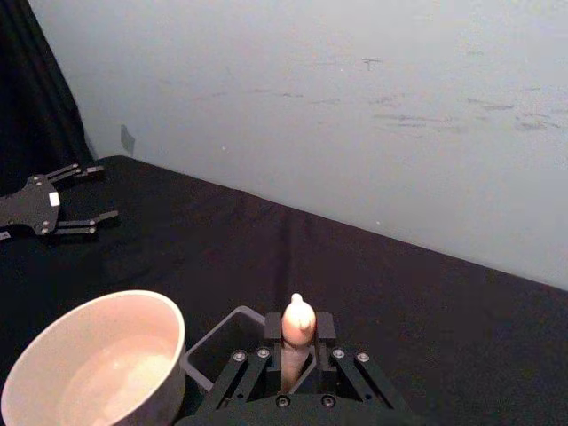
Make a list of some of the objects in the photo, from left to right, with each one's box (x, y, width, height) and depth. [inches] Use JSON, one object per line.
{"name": "white bowl", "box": [1, 290, 184, 136], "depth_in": 12.8}
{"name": "gray square container", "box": [180, 306, 84, 87], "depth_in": 8.8}

